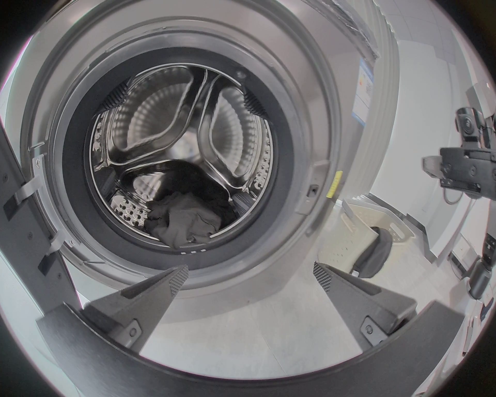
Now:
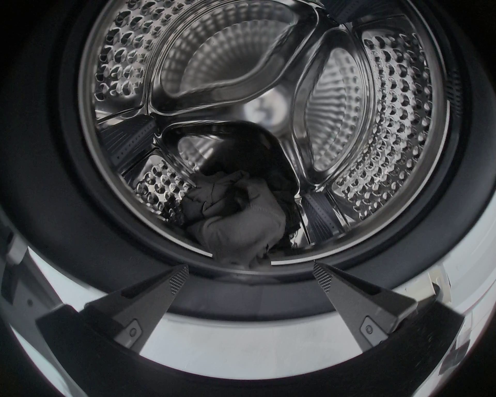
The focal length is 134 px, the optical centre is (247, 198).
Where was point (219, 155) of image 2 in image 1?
[165, 184]
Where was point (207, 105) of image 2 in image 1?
[147, 154]
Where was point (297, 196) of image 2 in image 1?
[230, 200]
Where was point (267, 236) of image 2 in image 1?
[191, 220]
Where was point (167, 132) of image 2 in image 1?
[123, 177]
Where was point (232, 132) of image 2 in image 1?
[171, 167]
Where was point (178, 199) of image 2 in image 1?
[141, 223]
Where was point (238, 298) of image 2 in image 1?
[185, 262]
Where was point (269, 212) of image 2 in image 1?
[189, 207]
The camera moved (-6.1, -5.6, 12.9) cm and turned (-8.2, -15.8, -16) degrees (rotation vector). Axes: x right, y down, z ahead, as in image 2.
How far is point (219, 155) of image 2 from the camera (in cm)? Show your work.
Same point in image 1: (165, 184)
Lens distortion: too large to triangulate
Depth ≈ 32.2 cm
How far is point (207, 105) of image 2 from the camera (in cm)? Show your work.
Same point in image 1: (147, 154)
Lens distortion: too large to triangulate
Depth ≈ 21.7 cm
